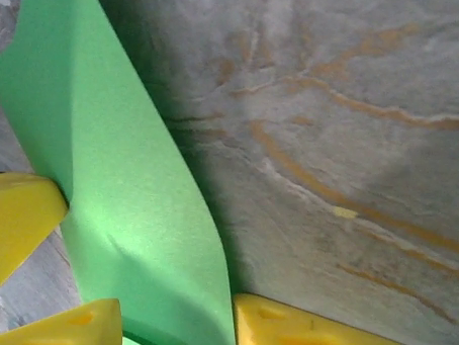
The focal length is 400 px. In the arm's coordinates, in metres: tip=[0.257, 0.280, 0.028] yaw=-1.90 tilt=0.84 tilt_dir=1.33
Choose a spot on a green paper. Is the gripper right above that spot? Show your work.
Green paper: pixel (144, 245)
Going straight down, the gripper lands at: (197, 298)
Gap right in the image ≈ -0.020 m
Gap up in the image ≈ 0.005 m
Image right, in the arm's axes = (cos(yaw), sin(yaw)) = (cos(-1.90), sin(-1.90)) = (-0.323, -0.946)
Image up, in the arm's axes = (-sin(yaw), cos(yaw)) = (0.946, -0.323)
Move = gap right × image right + gap up × image up = -0.020 × (-0.323, -0.946) + 0.005 × (0.946, -0.323) = (0.011, 0.017) m
Target = tip + move = (0.257, 0.280) + (0.011, 0.017) = (0.268, 0.297) m
Length of the move = √(0.011² + 0.017²) = 0.02025 m
Lined up (within 0.02 m)? 0.02025 ≥ 0.02, so no
